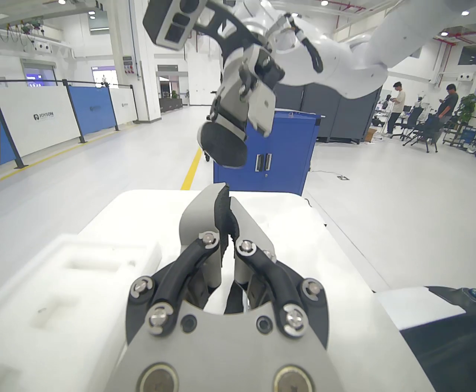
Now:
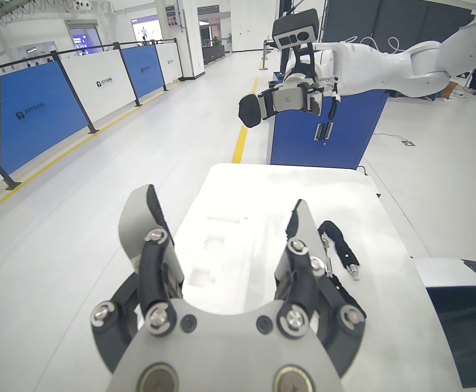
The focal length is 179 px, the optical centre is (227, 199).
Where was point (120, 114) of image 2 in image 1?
[59, 150]
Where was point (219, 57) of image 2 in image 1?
[177, 108]
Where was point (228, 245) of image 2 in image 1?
[77, 315]
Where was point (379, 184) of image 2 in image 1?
[324, 215]
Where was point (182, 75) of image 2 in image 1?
[137, 118]
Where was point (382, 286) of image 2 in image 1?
[351, 362]
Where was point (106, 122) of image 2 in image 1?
[40, 157]
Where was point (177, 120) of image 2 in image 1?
[123, 157]
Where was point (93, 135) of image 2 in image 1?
[19, 170]
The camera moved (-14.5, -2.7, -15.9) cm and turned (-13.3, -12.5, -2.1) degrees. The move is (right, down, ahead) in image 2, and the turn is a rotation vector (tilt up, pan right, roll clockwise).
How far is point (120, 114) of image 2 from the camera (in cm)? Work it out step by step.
Match in image 1: (59, 150)
Lens distortion: too large to triangulate
Estimated depth ≈ 352.7 cm
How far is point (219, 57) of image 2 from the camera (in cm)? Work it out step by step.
Match in image 1: (177, 108)
Lens distortion: too large to triangulate
Estimated depth ≈ 626.9 cm
